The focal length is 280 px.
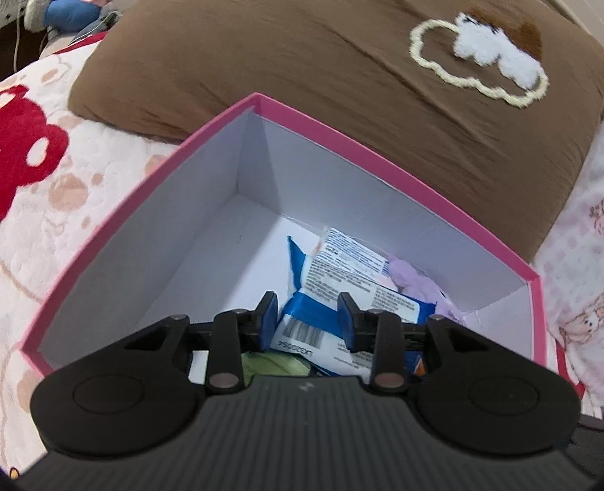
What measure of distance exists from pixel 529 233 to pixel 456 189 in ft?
0.346

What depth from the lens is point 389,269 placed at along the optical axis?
0.807 ft

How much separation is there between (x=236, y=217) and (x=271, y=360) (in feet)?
0.468

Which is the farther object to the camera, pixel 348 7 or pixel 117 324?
pixel 348 7

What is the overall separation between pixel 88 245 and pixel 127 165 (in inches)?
6.90

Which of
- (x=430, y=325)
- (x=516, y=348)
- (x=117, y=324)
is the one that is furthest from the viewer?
(x=516, y=348)

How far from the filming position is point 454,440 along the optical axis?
40mm

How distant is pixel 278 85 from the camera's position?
0.231 meters

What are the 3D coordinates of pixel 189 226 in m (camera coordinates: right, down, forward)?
(-0.085, -0.007, 0.197)

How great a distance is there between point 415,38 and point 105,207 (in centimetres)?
33.3

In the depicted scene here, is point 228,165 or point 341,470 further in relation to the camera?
point 228,165

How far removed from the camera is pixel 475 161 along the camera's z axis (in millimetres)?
239

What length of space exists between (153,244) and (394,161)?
21.5 centimetres

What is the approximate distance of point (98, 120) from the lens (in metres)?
0.235

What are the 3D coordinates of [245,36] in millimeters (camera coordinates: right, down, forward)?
(-56, -192, 219)

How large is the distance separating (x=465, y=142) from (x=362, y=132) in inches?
4.08

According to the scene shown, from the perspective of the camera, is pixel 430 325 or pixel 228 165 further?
pixel 228 165

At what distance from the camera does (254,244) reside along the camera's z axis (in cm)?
24.3

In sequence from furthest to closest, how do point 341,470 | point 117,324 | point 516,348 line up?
point 516,348
point 117,324
point 341,470

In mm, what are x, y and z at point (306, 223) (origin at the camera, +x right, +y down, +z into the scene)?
(2, -11, 263)

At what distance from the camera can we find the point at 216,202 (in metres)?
0.231

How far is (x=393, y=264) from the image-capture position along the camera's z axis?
248 millimetres

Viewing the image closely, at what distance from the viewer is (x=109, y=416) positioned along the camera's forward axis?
0.136 ft
